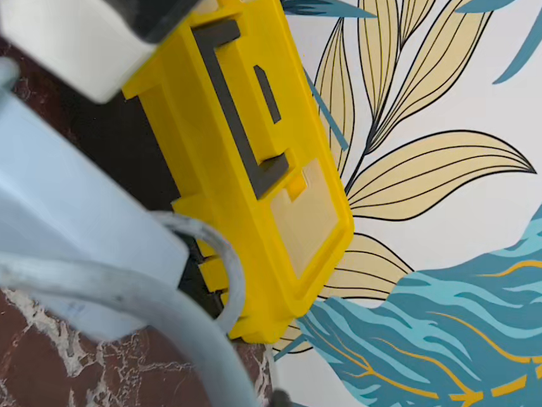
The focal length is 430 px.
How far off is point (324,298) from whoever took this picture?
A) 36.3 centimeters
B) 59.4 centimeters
B
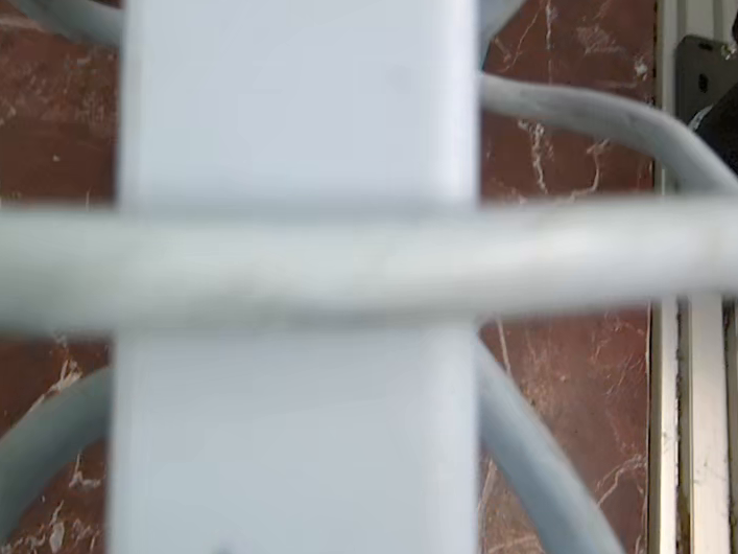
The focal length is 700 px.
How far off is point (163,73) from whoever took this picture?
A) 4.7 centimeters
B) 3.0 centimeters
A
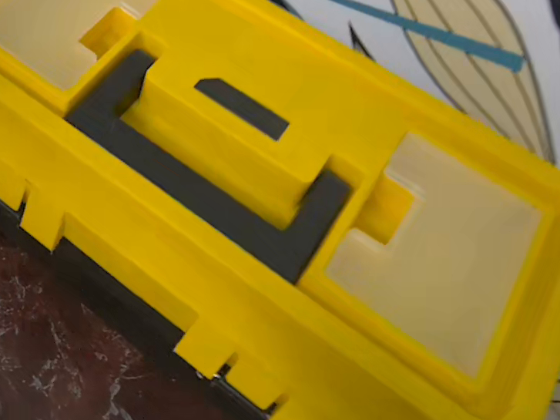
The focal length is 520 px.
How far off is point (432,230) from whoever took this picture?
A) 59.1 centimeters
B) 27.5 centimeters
B
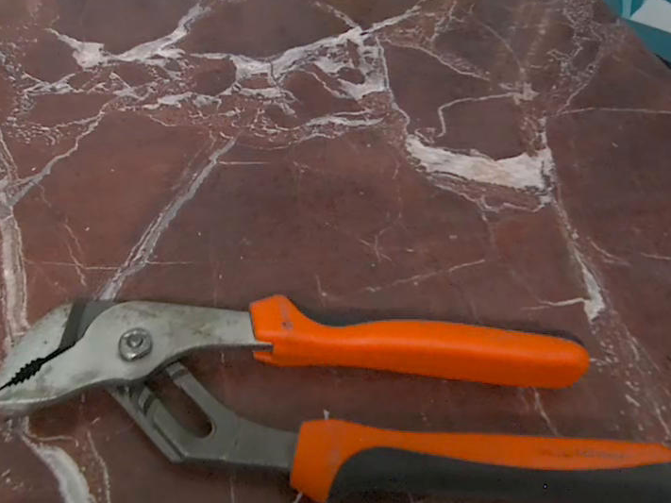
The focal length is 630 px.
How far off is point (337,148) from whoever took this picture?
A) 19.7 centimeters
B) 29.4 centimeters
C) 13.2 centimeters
B
